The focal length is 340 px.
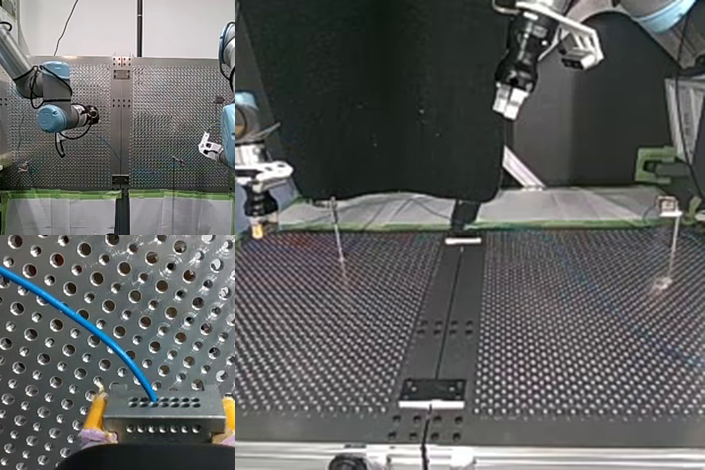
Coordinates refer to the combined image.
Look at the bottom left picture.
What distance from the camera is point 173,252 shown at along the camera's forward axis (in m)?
0.228

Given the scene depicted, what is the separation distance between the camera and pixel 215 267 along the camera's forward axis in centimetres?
23.4

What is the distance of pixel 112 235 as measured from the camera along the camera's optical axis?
0.765 ft

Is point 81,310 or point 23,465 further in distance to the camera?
point 23,465

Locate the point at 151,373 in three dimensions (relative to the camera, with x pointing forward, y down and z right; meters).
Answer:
(0.259, 0.016, 0.026)

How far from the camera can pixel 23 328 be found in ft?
0.838

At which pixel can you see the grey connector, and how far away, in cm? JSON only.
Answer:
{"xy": [162, 412], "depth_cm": 11.1}

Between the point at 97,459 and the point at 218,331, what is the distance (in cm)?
18.4

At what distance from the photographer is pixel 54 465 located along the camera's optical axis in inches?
11.54

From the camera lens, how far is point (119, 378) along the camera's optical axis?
0.262m

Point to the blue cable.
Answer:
(49, 299)

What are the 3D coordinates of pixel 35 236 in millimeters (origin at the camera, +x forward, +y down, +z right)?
(233, -75, -53)

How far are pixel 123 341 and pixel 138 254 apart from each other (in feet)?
0.203

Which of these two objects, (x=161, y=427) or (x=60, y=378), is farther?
(x=60, y=378)

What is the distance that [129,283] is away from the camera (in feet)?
0.779

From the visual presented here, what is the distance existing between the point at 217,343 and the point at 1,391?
16.7 cm

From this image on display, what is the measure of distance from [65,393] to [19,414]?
4.0 cm

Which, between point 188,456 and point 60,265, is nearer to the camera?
point 188,456

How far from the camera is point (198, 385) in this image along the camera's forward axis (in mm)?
263
